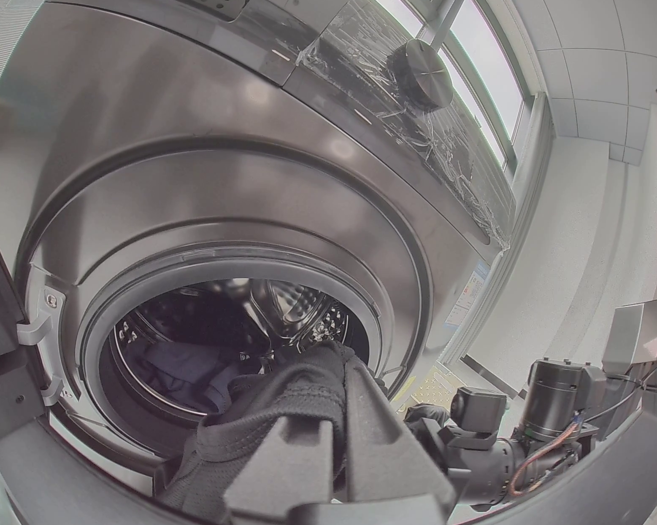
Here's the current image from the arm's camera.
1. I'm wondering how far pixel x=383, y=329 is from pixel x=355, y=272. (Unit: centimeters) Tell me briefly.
~9.0cm
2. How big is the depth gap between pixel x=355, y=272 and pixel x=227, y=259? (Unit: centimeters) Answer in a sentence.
My estimate is 5.6cm.
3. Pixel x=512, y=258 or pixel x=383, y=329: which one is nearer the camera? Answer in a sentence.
Pixel x=383, y=329 sits closer.
